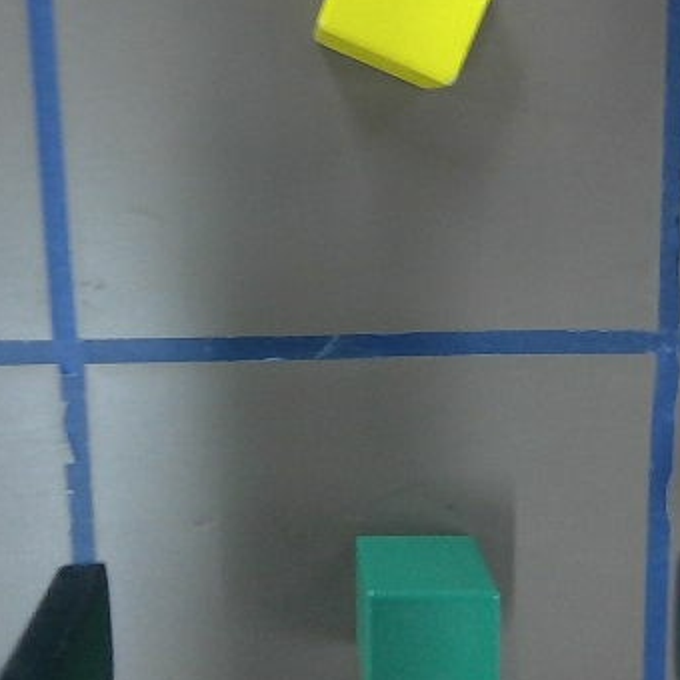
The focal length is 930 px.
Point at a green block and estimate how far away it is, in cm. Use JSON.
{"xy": [431, 623], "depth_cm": 33.7}
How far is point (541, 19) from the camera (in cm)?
35.8
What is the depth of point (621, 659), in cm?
39.7
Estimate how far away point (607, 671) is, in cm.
39.8
